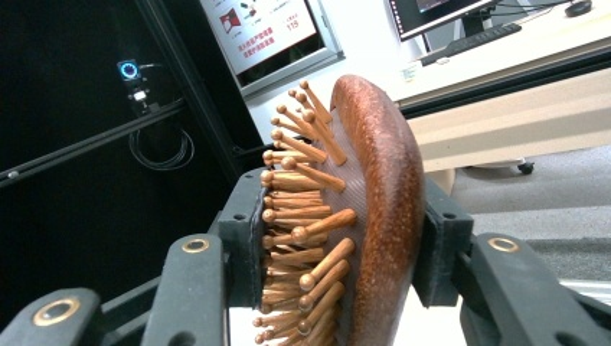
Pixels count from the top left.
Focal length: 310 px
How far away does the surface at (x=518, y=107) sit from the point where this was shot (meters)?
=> 1.09
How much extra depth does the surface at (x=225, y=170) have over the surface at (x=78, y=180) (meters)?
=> 0.38
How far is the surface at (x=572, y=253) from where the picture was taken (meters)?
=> 1.08
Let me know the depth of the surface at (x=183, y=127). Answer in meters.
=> 1.43
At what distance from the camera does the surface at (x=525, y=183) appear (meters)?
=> 1.51
